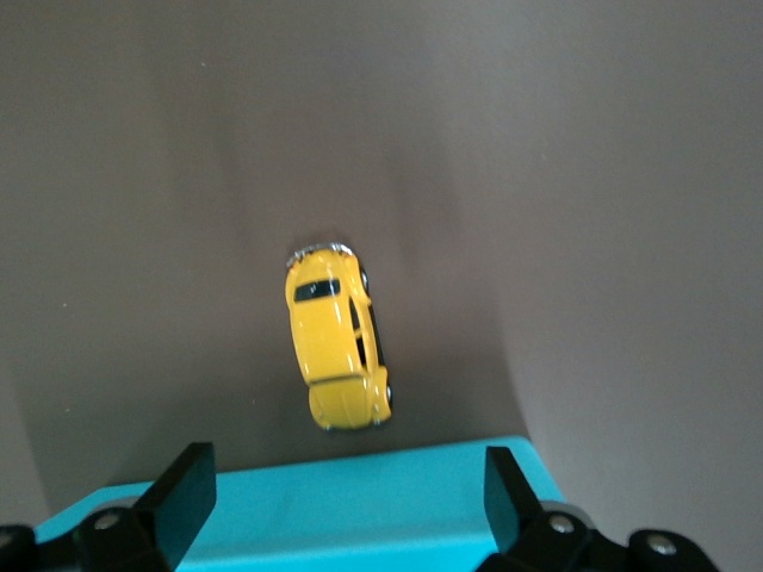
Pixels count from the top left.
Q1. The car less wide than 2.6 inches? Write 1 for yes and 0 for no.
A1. 1

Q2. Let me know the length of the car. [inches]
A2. 4.3

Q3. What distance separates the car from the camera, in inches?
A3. 9.7

